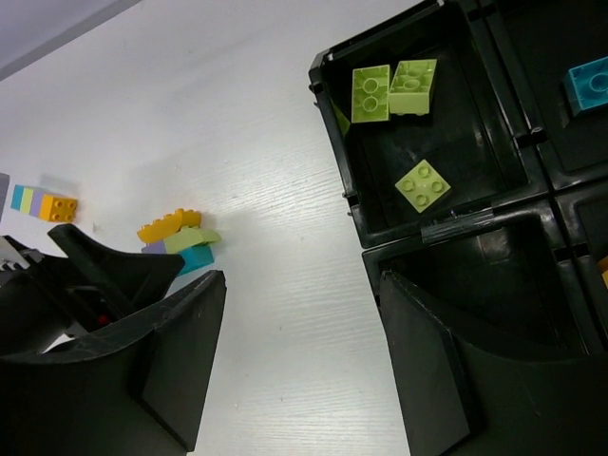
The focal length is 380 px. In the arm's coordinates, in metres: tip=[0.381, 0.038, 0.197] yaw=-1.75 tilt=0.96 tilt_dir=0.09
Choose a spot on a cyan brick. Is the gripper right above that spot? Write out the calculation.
Cyan brick: at (589, 85)
Where the gripper would land: (365, 265)
Error right in the picture ~ 0.149 m
Error up in the picture ~ 0.122 m
Picture right, in the arm's axes = (cos(yaw), sin(yaw)) = (cos(-1.75), sin(-1.75)) = (-0.178, -0.984)
Picture up, in the arm's axes = (-sin(yaw), cos(yaw)) = (0.984, -0.178)
Move = error right * picture right + error up * picture up = 0.149 * (-0.178, -0.984) + 0.122 * (0.984, -0.178) = (0.094, -0.168) m
Goal = tip + move = (0.381, 0.038) + (0.094, -0.168) = (0.475, -0.130) m
Distance to move = sqrt(0.094**2 + (-0.168)**2) = 0.193 m
Lined up (within 0.02 m)? 0.193 >= 0.02, so no
